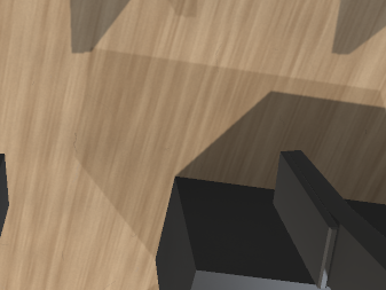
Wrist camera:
the camera and the point at (43,56) more than 33 cm apart? Reply YES or NO.
Answer: NO
Guess how far the point at (84,156) is from the lens. (in cm) Leave out the unit.
Answer: 20.1
Has the point at (251,94) got more than 30 cm of space between it and the camera? Reply YES or NO.
Answer: NO
Find the depth of the point at (208,203). (in cm) Leave out the unit.
Answer: 19.8
What distance is the point at (260,248) from the camera at? (in cm) Leave out the unit.
Answer: 18.2
What is the distance between the camera and the point at (341,41)? (in cm) Leave out the unit.
Answer: 19.5
Find the depth of the point at (225,145). (in cm) Leave out the unit.
Answer: 20.7
Distance of the point at (84,156) relative to the point at (225,145)? (in cm) Leave out the unit.
Answer: 5.3
